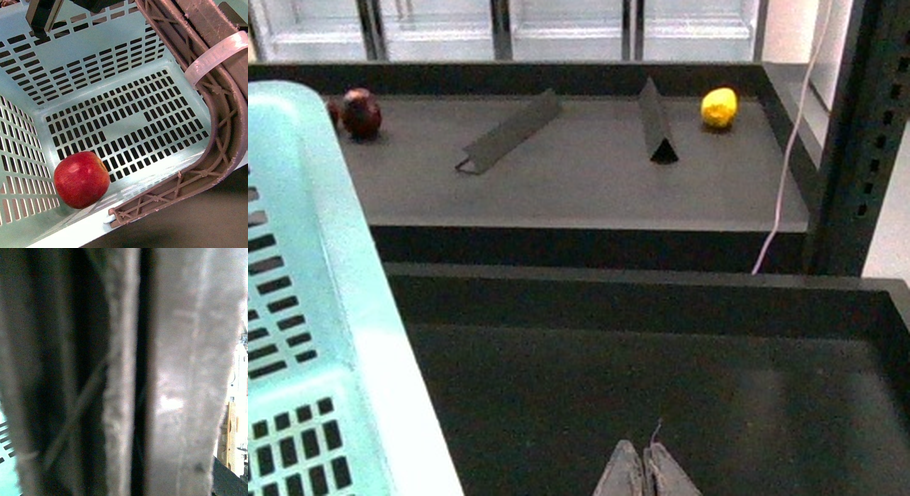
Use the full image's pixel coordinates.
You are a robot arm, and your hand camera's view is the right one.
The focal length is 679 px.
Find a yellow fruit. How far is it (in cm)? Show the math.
Position in the image: (717, 108)
Opposite edges: (719, 87), (719, 130)
Apparent size = 130 - 87 = 43 px
Physical size ~ 8.6 cm
Distance = focal length * physical size / apparent size = 679 * 8.6 / 43 = 135.8 cm
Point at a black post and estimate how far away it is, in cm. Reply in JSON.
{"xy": [882, 86], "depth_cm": 64.6}
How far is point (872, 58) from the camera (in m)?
0.654
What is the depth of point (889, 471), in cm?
63.1
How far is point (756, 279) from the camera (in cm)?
77.3
